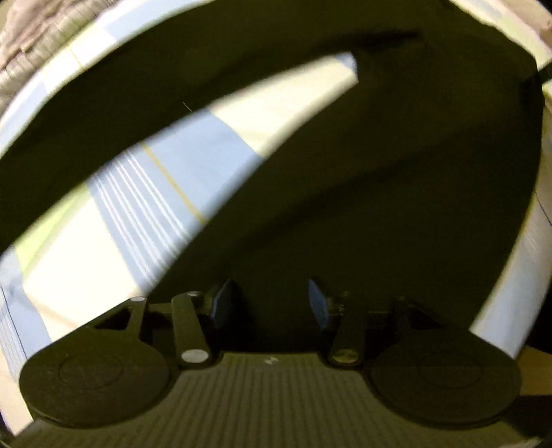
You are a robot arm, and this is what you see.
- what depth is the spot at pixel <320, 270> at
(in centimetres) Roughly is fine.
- 16 centimeters.
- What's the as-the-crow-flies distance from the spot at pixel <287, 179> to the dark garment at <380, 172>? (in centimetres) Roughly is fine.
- 7 centimeters.
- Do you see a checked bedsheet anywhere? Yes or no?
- Yes.
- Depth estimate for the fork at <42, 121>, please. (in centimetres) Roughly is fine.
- Fork not found.
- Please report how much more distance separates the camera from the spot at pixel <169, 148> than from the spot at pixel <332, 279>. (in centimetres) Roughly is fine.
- 4 centimeters.
